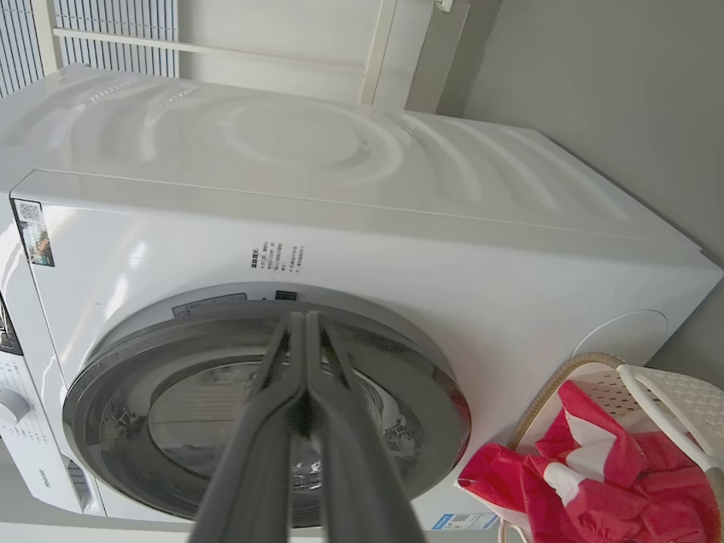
**Seen from the camera, which is farther off, the point at x=179, y=105 or the point at x=522, y=338?**
the point at x=179, y=105

**Say how far the point at x=420, y=366 is from the point at x=522, y=338.**
0.124 metres

**does the point at x=467, y=274 sit further than 0.57 metres away from the lens
Return a boolean.**
false

**Report the depth difference of the point at x=271, y=56 with respect to the point at x=557, y=169.**
0.520 metres

**Identify the one closer to the camera: the point at x=467, y=153 or the point at x=420, y=366.**
the point at x=420, y=366

**Estimate, in the real 3D scene, the distance from the point at x=467, y=274 to the point at x=467, y=153.**
0.266 metres

**How long would a straight line from the point at x=271, y=56 to the point at x=557, y=169 be?**
0.859 metres

